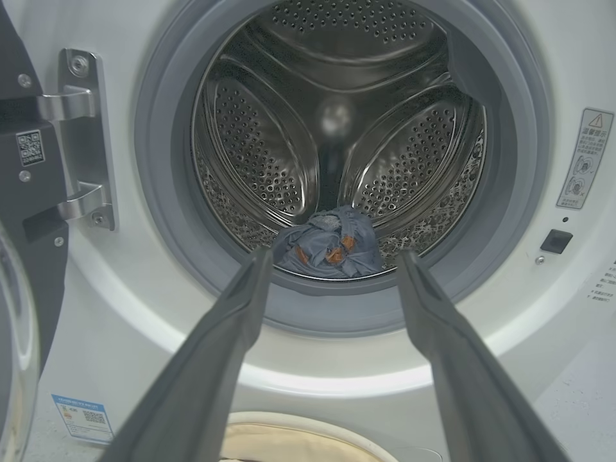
Say the depth of the clothes located at 328,247. Reply in plain English.
Answer:
Looks like 430 millimetres.
Pixel 363,140 — depth? Reply in plain English.
Answer:
561 millimetres, roughly.
What is the distance between the camera and pixel 99,95? Reply in plain English.
Answer:
224 millimetres.
Which has the lower depth value, pixel 130,269 or pixel 527,121? Reply in plain English.
Answer:
The nearer one is pixel 527,121.
For the log: distance between the clothes located at 328,247 and pixel 539,137? Reply in plain English.
Answer:
About 276 millimetres, straight-line.
From the camera, how far is pixel 459,385? Reply in plain English.
Answer:
Looks like 62 millimetres.
Can you tell if pixel 306,407 is closer to the camera than pixel 539,137?
Answer:
no
